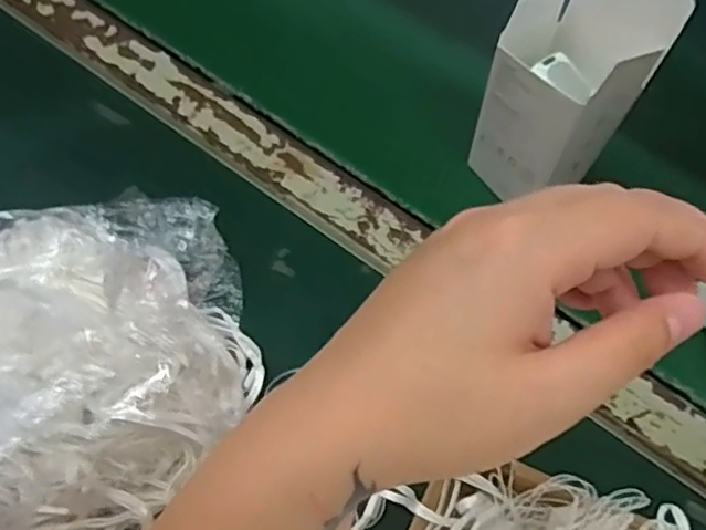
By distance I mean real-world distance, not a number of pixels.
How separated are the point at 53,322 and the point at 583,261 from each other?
0.254m

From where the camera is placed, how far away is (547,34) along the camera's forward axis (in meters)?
0.419

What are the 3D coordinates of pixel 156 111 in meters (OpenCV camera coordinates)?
(-0.133, -0.100, 0.480)

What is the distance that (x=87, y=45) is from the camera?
0.512 meters

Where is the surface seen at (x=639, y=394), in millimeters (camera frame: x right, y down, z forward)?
(164, 77, 401)

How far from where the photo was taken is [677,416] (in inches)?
15.60

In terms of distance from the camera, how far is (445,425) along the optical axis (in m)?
0.177

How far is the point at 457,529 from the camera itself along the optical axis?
0.318 meters

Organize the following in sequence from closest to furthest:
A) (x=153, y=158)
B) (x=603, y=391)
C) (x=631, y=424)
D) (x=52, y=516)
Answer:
(x=603, y=391) → (x=52, y=516) → (x=631, y=424) → (x=153, y=158)

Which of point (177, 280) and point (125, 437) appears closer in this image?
point (125, 437)

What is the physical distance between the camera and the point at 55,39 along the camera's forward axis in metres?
0.513

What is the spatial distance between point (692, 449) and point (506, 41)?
9.79 inches

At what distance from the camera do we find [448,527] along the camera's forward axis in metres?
0.321

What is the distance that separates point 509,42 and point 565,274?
26.2 cm

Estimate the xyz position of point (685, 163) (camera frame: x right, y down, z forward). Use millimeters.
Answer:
(383, -110, 845)

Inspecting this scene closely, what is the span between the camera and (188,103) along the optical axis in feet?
1.616

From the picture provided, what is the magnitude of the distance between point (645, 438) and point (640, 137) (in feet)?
1.799

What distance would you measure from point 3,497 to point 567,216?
0.901 feet

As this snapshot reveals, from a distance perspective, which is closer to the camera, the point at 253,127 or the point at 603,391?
the point at 603,391

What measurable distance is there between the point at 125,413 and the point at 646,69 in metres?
0.316

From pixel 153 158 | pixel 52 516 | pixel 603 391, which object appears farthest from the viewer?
pixel 153 158

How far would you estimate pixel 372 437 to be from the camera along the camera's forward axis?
0.177 metres
